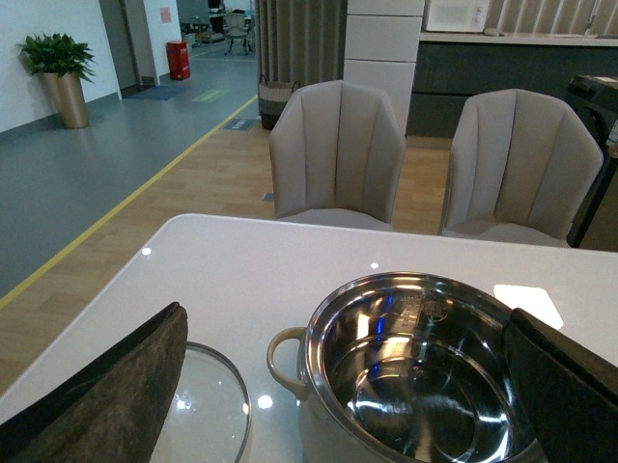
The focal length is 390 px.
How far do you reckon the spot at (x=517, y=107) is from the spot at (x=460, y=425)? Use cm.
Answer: Approximately 123.5 centimetres
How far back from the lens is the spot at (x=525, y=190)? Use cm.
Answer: Approximately 135.7 centimetres
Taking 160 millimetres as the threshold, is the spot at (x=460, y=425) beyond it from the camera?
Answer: Yes
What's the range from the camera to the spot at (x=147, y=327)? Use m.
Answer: Approximately 0.086 metres
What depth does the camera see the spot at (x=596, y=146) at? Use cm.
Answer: Approximately 122.4 centimetres
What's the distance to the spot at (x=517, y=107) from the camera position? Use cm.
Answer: Approximately 130.2 centimetres
